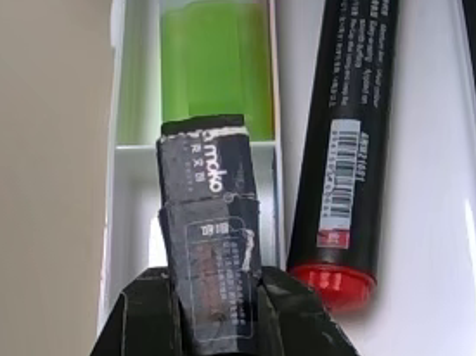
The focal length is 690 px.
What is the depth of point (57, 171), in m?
0.166
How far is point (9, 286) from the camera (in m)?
0.157
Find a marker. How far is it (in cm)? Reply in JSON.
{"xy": [336, 222], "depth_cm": 14.0}
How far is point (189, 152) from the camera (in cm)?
11.1
